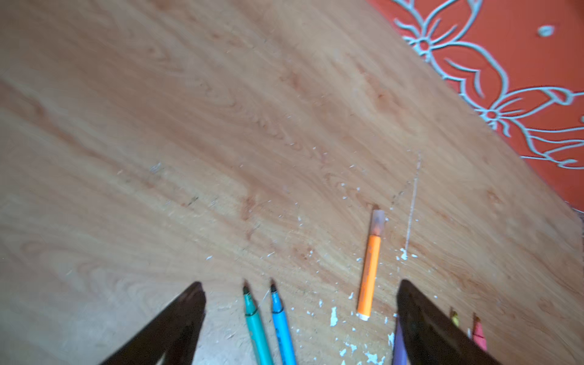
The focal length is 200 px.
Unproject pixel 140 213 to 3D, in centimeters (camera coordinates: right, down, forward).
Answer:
(-15.6, 3.6, 20.3)

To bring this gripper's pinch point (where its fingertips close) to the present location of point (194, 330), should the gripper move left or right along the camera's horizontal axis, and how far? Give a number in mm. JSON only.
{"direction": "left", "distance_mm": 41}

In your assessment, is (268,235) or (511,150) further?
(511,150)

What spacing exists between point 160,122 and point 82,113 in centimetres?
6.6

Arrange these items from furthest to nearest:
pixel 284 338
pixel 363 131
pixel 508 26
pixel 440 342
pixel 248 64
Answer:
pixel 508 26
pixel 363 131
pixel 248 64
pixel 284 338
pixel 440 342

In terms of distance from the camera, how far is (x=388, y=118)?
355mm

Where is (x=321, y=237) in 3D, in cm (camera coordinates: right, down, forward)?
(3.2, 7.5, 26.9)

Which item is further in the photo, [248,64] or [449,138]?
[449,138]

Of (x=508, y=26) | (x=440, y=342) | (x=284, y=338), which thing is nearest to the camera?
(x=440, y=342)

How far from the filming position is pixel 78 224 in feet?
0.608

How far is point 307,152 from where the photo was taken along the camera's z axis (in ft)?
0.934

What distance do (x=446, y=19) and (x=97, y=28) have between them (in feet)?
1.769

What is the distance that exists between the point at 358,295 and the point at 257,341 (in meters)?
0.138

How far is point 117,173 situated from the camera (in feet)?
0.666

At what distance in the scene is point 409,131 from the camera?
36.8cm

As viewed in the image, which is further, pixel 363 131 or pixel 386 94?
pixel 386 94

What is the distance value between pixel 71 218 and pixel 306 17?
380mm

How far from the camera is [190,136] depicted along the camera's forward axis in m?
0.234

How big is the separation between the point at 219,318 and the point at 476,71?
2.003ft

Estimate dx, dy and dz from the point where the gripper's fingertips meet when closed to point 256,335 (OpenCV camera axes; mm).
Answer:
(-41, 102, 115)

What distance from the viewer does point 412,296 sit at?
0.086m

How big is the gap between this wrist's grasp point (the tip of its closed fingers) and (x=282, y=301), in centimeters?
16.7

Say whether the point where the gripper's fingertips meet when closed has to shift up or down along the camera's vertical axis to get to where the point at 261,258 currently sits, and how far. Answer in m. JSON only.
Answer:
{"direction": "down", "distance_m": 0.039}

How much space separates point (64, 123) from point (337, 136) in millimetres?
305

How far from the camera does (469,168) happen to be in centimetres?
41.2

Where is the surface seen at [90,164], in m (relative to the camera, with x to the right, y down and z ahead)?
(-0.198, -0.010, 0.196)

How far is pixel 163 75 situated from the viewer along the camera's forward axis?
9.27 inches
